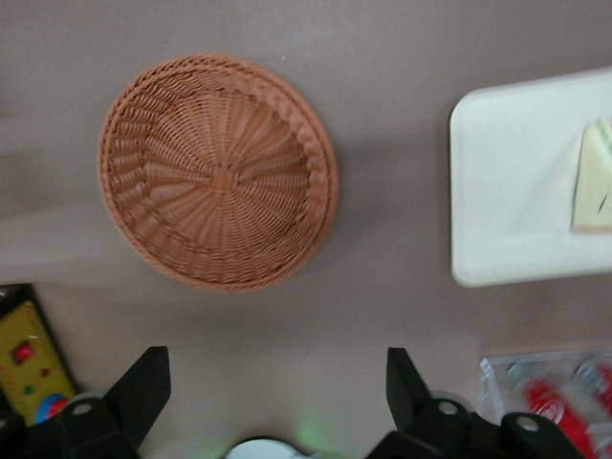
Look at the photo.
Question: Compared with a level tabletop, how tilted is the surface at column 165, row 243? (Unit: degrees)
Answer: 56

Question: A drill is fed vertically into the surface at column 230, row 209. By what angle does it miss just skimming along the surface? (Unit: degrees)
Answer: 88

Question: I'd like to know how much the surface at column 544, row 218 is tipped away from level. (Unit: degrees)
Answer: 1

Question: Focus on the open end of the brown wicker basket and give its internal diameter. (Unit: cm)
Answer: 27.5

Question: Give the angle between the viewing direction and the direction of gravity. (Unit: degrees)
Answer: 22

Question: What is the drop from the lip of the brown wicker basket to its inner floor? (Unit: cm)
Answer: 4.6

